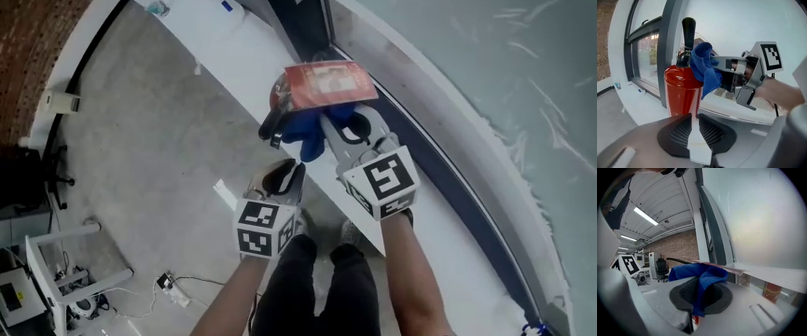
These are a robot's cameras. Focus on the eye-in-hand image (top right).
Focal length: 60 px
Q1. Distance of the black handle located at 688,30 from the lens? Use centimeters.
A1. ~8.2 centimeters.

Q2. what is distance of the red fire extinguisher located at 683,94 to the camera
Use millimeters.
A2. ~130 millimeters.

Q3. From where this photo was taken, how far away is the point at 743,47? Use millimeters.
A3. ~273 millimeters.

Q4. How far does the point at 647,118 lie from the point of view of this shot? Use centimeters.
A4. ~30.1 centimeters.

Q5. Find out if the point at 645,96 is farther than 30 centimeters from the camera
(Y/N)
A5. Y.

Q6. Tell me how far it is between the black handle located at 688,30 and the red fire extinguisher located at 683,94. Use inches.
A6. ~5.0 inches.

